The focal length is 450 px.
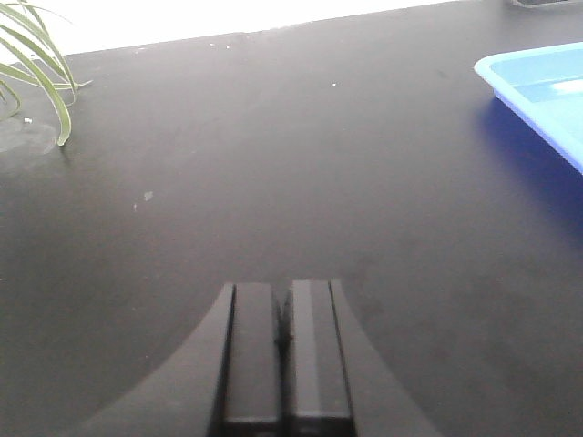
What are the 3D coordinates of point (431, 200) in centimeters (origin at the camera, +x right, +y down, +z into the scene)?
(11.3, 0.1, 33.9)

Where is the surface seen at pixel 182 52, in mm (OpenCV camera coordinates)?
(-157, -233, 714)

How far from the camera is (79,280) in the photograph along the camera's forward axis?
32.0cm

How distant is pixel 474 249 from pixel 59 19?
0.785m

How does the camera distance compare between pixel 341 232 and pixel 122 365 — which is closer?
pixel 122 365

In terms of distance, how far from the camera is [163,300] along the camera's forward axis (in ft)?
0.966

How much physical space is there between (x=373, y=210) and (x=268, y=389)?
270 mm

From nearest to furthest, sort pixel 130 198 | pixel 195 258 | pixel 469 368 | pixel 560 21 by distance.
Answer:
pixel 469 368
pixel 195 258
pixel 130 198
pixel 560 21

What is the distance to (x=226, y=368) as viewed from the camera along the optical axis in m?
0.084

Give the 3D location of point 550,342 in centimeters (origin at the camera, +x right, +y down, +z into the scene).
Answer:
(13.9, 7.5, 23.5)

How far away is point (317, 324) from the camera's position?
94 mm

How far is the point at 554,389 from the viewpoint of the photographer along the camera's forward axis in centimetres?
21.4

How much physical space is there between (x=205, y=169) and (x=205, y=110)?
135 millimetres

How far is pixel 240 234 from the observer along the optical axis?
13.32 inches

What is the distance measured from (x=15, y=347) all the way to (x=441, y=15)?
2.294 ft

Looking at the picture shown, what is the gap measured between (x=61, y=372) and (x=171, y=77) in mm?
462

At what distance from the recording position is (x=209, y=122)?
50.4cm

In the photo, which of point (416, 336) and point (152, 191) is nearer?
point (416, 336)

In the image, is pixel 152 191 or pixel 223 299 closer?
pixel 223 299

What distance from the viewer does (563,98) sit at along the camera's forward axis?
441mm

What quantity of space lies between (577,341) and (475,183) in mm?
144

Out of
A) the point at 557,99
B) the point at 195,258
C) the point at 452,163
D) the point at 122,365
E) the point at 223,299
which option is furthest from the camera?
the point at 557,99

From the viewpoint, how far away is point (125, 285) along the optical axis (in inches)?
12.25
